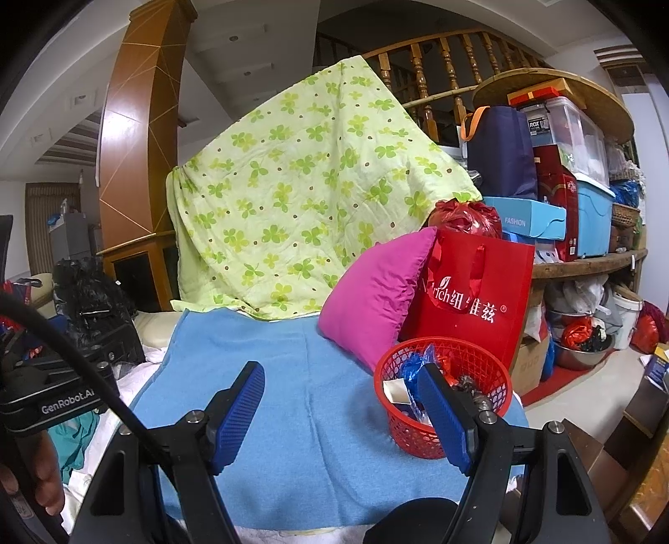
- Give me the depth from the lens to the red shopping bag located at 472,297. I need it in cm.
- 49.7cm
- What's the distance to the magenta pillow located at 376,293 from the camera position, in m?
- 0.637m
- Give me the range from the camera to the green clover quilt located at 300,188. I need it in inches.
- 47.2in
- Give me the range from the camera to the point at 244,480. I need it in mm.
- 340mm
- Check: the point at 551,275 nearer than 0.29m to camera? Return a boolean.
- false
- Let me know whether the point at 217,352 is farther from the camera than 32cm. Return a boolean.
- true
